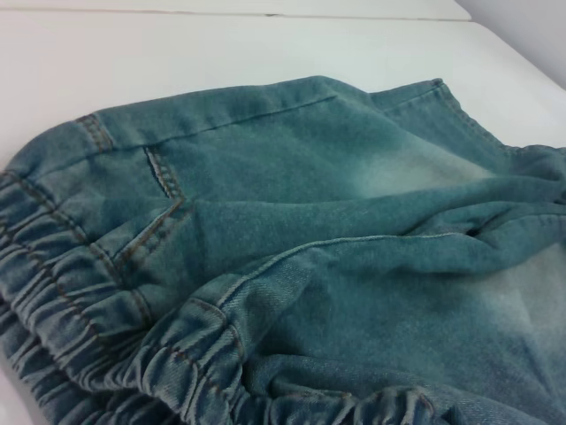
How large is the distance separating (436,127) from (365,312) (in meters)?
0.279

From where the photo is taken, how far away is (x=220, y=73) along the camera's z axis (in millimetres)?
419

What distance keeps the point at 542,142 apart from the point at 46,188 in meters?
0.538

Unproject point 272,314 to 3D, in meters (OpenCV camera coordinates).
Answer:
(-0.002, 0.046, 0.247)

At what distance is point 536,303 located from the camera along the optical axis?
36.4 cm

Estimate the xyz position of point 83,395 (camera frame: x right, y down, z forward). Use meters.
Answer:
(-0.071, 0.066, 0.200)

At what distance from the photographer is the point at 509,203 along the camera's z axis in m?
0.390

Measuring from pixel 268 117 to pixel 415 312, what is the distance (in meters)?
0.164

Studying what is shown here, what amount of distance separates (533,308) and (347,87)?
0.214 metres

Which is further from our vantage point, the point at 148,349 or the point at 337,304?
the point at 337,304

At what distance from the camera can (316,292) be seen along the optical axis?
272 mm

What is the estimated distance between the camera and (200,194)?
0.301 meters

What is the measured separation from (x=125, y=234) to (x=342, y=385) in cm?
12.0

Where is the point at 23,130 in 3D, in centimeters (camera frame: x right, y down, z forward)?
(-13.6, -4.5, 29.2)

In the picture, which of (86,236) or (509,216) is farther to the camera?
(509,216)

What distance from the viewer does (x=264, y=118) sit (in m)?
0.371

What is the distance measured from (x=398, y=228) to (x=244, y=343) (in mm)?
139

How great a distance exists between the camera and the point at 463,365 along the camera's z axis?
0.966ft

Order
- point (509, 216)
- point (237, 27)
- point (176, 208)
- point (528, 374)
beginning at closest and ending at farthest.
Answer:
point (176, 208) < point (528, 374) < point (509, 216) < point (237, 27)

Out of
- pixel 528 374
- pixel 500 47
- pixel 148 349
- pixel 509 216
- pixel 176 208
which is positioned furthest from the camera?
pixel 500 47

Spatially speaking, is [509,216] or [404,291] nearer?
[404,291]

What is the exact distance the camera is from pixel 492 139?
0.537 metres

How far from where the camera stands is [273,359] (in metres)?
0.244
